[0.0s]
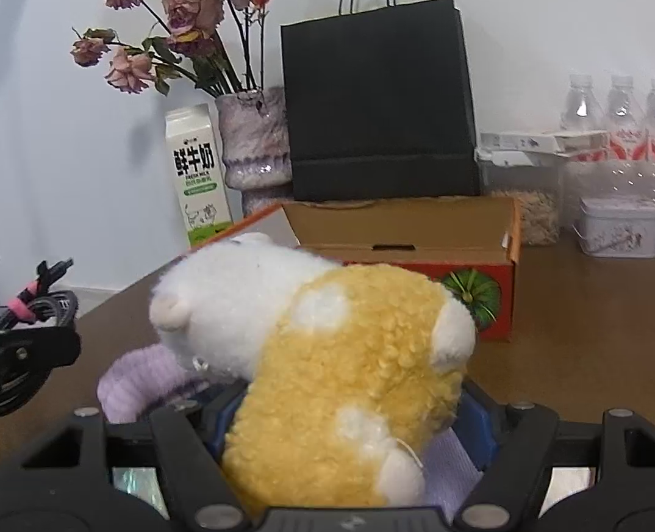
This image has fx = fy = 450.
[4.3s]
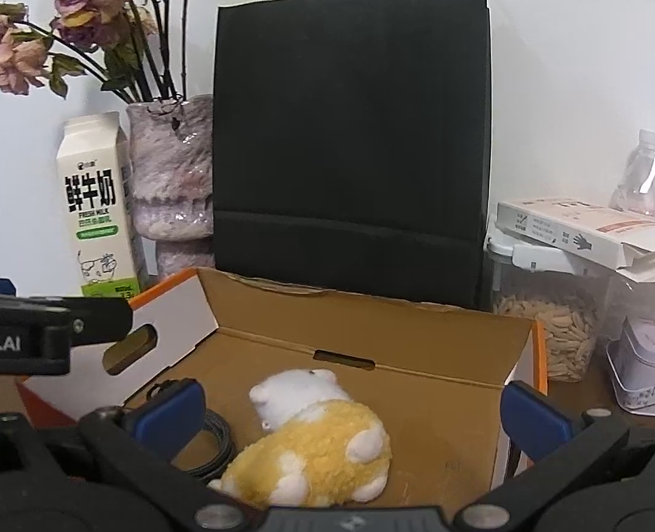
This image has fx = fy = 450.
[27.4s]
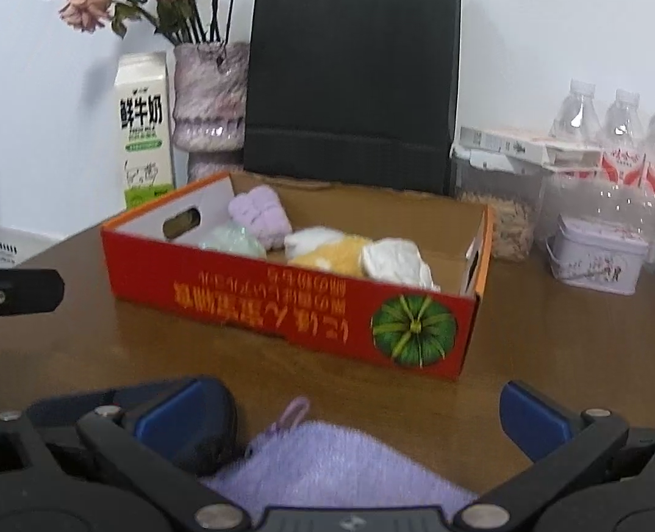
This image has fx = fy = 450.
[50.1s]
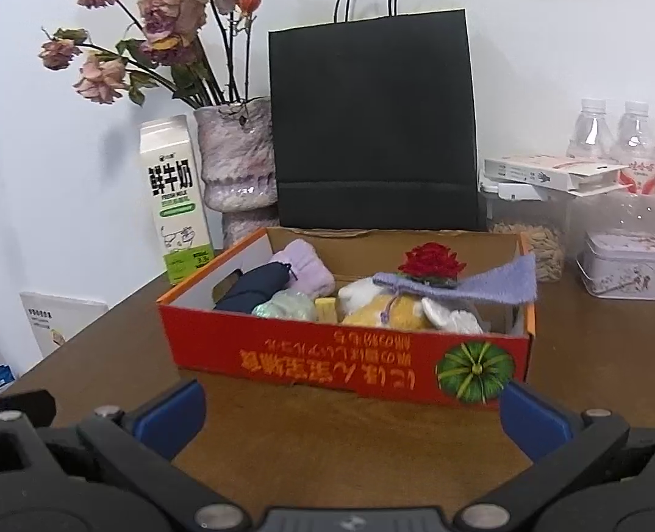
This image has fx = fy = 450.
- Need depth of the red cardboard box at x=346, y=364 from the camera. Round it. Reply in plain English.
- Estimated at 0.35 meters.
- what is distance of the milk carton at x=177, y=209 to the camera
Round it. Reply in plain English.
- 0.60 meters from the camera.
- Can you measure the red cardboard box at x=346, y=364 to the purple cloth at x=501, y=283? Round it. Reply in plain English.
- It comes to 0.15 meters.
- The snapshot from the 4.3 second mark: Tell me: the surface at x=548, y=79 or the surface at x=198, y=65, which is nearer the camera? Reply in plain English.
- Pretty sure it's the surface at x=548, y=79.
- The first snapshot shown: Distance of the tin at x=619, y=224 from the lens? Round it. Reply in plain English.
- The camera is 0.46 meters from the tin at x=619, y=224.
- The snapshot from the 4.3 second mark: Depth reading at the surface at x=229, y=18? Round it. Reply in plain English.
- Roughly 0.37 meters.
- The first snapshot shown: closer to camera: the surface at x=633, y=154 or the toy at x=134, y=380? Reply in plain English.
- Closer: the toy at x=134, y=380
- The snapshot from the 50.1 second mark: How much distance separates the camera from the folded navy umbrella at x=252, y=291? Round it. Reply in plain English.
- About 0.46 meters.
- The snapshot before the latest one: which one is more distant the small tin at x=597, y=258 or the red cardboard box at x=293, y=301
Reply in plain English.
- Farther: the small tin
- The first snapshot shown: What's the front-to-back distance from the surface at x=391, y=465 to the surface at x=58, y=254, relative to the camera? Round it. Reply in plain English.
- 1.06 meters more distance.
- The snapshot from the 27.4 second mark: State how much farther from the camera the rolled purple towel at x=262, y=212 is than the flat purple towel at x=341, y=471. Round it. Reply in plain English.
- Roughly 0.31 meters farther from the camera.
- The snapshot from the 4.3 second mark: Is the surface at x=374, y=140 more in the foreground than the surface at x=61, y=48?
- yes
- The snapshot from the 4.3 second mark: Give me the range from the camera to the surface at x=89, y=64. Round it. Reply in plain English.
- 0.44 meters or so.
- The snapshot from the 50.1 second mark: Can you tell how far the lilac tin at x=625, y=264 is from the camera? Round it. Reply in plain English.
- Estimated at 0.44 meters.
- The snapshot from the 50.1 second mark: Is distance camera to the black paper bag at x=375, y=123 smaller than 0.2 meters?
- no
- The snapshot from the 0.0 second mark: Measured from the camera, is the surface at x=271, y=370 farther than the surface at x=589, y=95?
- no
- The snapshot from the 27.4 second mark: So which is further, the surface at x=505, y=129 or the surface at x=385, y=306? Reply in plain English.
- The surface at x=505, y=129 is farther.
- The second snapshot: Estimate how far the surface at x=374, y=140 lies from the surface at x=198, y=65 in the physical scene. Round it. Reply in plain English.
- About 0.30 meters, straight-line.
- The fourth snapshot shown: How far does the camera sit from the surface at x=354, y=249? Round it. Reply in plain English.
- 0.56 meters.
